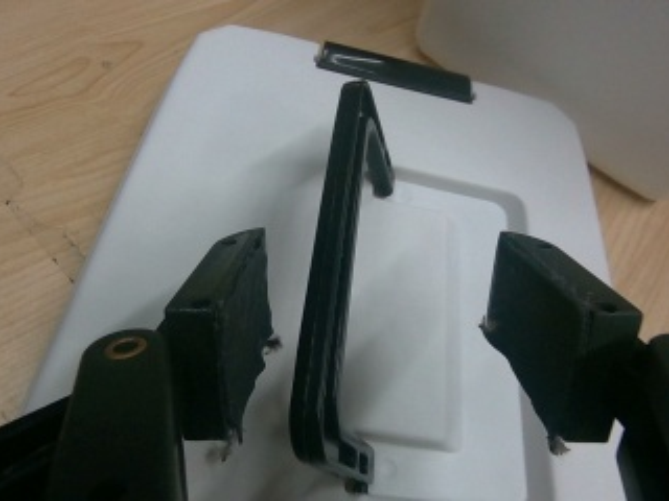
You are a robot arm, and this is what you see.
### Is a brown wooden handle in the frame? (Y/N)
N

